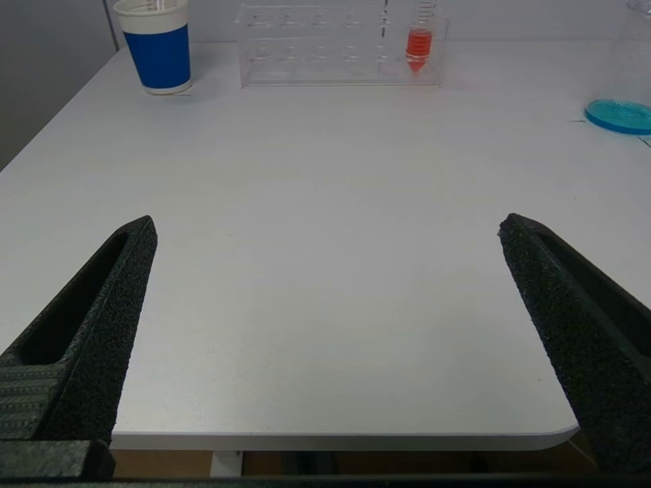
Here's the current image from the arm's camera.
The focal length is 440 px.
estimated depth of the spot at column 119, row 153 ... 40 cm
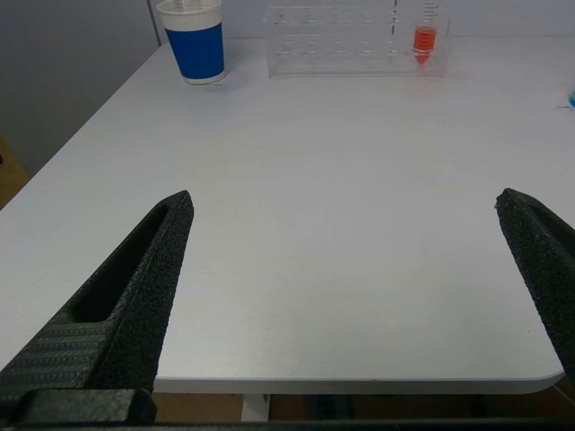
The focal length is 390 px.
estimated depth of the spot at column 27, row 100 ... 86 cm
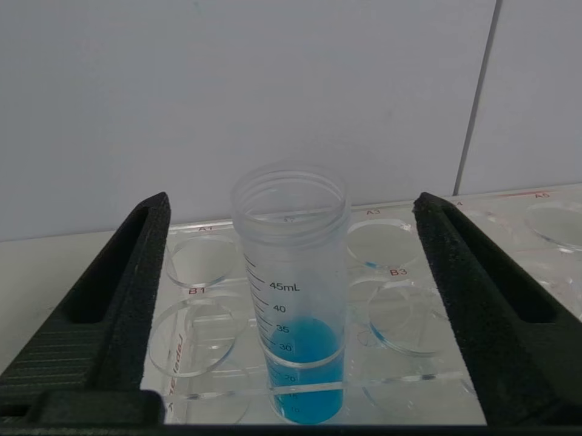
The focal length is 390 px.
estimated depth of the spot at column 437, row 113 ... 26 cm
